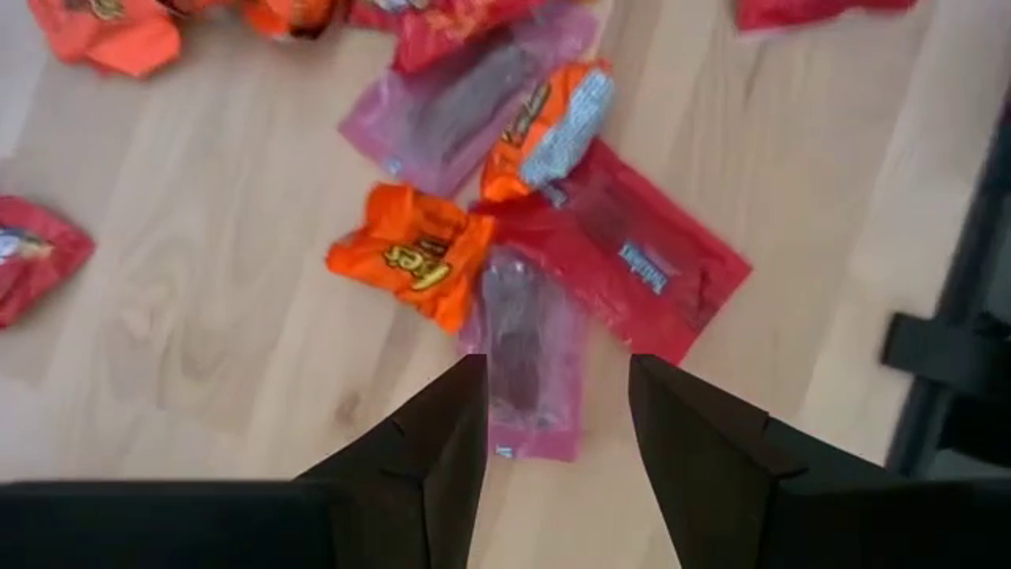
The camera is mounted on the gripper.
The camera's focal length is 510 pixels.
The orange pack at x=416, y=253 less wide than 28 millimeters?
No

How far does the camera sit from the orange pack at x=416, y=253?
About 210 millimeters

